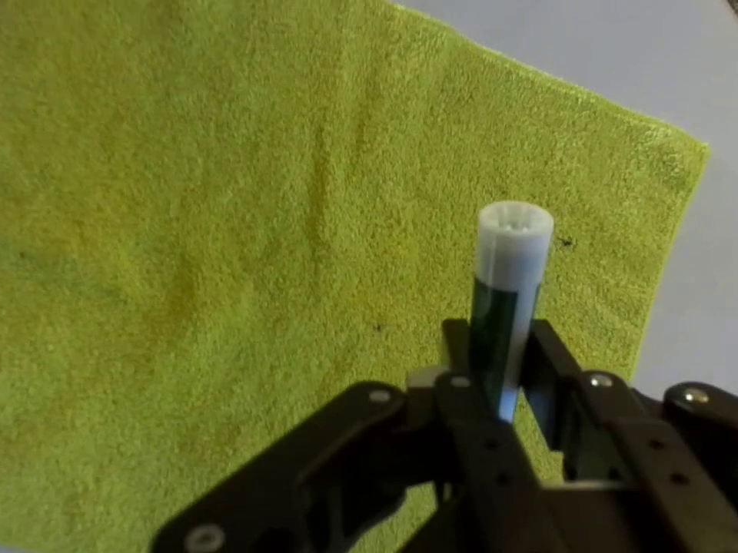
The z-distance from the camera to the marker located at (514,250) is 0.138 meters.
As the crow flies, the marker located at (514,250) to the surface at (203,196) is 0.193 meters.
By my estimate, the surface at (203,196) is 0.287 meters from the camera.
